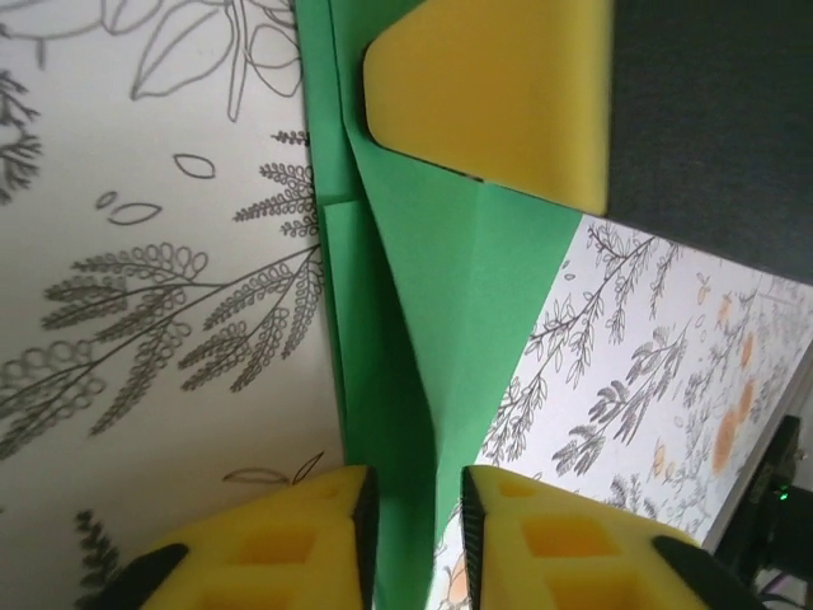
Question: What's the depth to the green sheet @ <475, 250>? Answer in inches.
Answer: Around 4.2 inches

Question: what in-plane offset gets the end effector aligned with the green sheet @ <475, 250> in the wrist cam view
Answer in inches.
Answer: Right: 0.5 inches, then up: 1.4 inches

